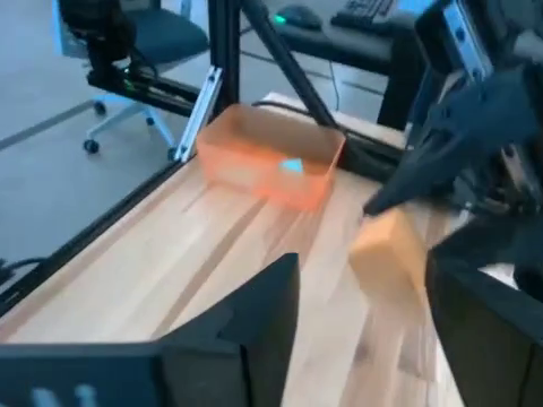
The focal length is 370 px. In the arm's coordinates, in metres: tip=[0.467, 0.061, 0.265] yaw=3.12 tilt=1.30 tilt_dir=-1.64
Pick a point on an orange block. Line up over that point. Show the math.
Orange block: at (387, 253)
Where the gripper would land: below the picture
Offset right in the picture ≈ 0.012 m
Offset up in the picture ≈ 0.014 m
Picture right, in the arm's axes = (cos(yaw), sin(yaw)) = (cos(3.12), sin(3.12)) = (-1.000, 0.022)
Picture up, in the arm's axes = (-sin(yaw), cos(yaw)) = (-0.022, -1.000)
Move = offset right * picture right + offset up * picture up = 0.012 * (-1.000, 0.022) + 0.014 * (-0.022, -1.000) = (-0.012, -0.014) m
New position = tip + move = (0.467, 0.061) + (-0.012, -0.014) = (0.455, 0.047) m
Distance to move = sqrt((-0.012)^2 + (-0.014)^2) = 0.018 m
Already lined up (within 0.02 m)? 0.018 < 0.02, so yes
